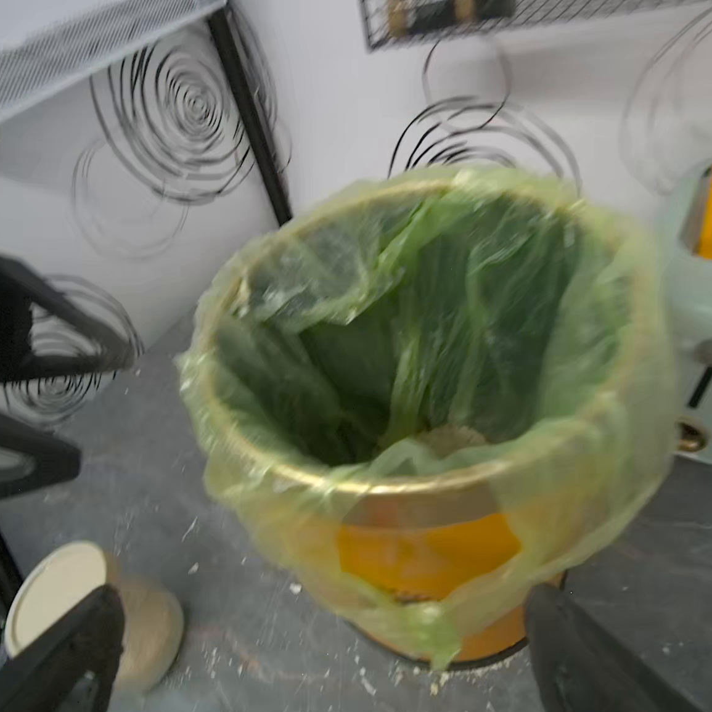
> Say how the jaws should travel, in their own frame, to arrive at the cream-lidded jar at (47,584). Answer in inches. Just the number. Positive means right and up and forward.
(-8.6, -7.6, 6.0)
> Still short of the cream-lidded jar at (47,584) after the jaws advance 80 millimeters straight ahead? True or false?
true
